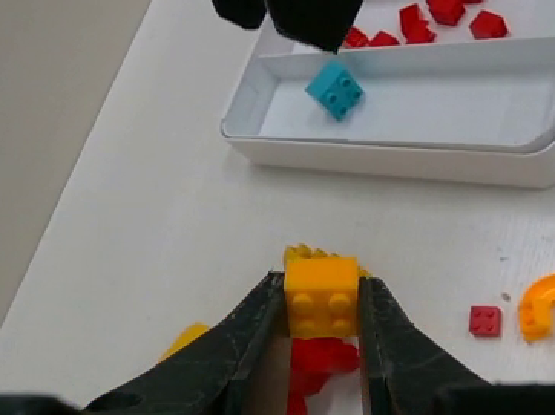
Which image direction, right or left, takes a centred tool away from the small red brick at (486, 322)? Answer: left
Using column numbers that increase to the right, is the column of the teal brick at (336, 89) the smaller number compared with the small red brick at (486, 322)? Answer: yes
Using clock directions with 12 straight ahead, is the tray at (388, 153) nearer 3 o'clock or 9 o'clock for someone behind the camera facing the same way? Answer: 3 o'clock
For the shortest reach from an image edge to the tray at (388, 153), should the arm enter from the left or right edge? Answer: right
